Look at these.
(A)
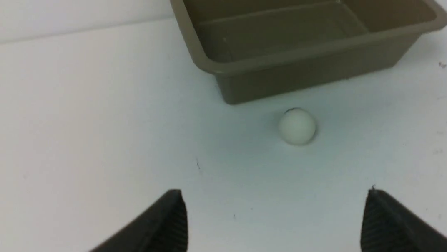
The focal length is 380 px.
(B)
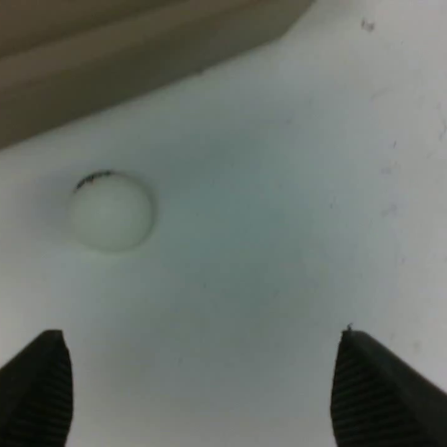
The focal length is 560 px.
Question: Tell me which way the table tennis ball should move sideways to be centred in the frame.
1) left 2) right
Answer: 2) right

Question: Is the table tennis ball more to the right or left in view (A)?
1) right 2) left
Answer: 1) right

